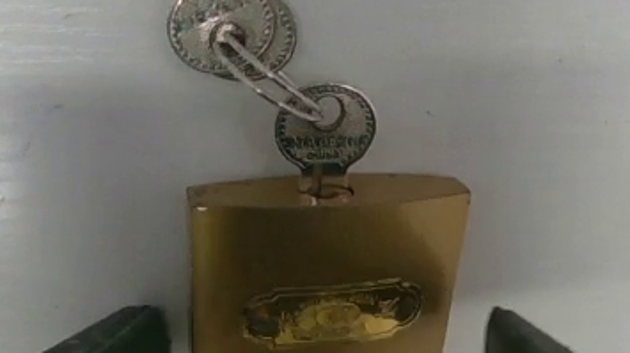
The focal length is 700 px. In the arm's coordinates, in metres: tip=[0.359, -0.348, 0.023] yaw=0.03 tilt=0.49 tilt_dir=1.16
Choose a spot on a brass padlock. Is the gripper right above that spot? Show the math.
Brass padlock: pixel (322, 295)
Spot straight below the gripper: (321, 316)
Offset right in the image ≈ -0.002 m
Offset up in the image ≈ 0.011 m
Image right, in the arm's axes = (cos(yaw), sin(yaw)) = (cos(0.03), sin(0.03)) = (1.000, 0.030)
Image up, in the arm's axes = (-sin(yaw), cos(yaw)) = (-0.030, 1.000)
Move = offset right × image right + offset up × image up = -0.002 × (1.000, 0.030) + 0.011 × (-0.030, 1.000) = (-0.002, 0.011) m
New position = tip + move = (0.359, -0.348) + (-0.002, 0.011) = (0.357, -0.337) m
Distance to move = √((-0.002)² + 0.011²) = 0.011 m
Lined up (within 0.02 m)? 0.011 < 0.02, so yes
